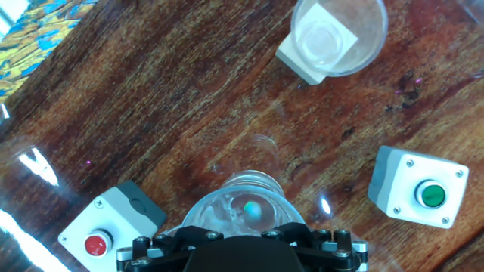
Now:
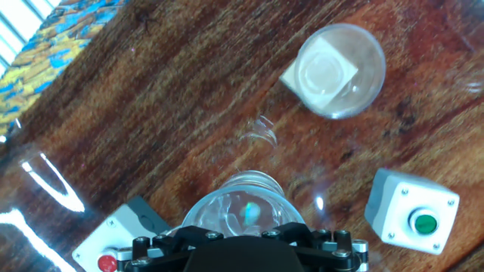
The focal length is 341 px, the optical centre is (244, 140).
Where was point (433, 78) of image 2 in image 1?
[436, 51]
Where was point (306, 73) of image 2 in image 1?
[304, 43]
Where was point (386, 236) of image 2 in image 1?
[392, 210]
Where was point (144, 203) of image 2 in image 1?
[135, 187]
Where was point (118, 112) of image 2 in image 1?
[108, 93]
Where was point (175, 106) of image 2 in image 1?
[167, 86]
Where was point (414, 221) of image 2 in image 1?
[421, 193]
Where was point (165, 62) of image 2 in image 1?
[157, 40]
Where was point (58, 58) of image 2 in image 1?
[47, 40]
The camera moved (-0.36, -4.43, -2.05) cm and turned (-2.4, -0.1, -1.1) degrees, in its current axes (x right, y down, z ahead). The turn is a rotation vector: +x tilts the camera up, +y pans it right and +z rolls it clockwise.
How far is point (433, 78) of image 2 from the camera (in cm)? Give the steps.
Same point in image 1: (436, 51)
Lens distortion: small
Corrected for the turn = (436, 51) rotated by (2.4, 0.1, 1.1) degrees = (441, 39)
Disparity in y = 39 - 78 = -39 px
Pixels from centre = 39 - 140 = -101 px
Depth = (focal length * move down - pixels from centre * move ahead) / disparity = (341 * (-4.43) - (-101) * (-2.05)) / (-39) = (-1510.63 - 207.05) / (-39) = -1717.68 / (-39) = 44.0 cm
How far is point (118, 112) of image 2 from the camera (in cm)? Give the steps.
Same point in image 1: (108, 93)
Lens distortion: small
Corrected for the turn = (108, 93) rotated by (2.4, 0.1, 1.1) degrees = (109, 76)
Disparity in y = 76 - 112 = -36 px
Pixels from centre = 76 - 140 = -64 px
Depth = (focal length * move down - pixels from centre * move ahead) / disparity = (341 * (-4.43) - (-64) * (-2.05)) / (-36) = (-1510.63 - 131.2) / (-36) = -1641.83 / (-36) = 45.6 cm
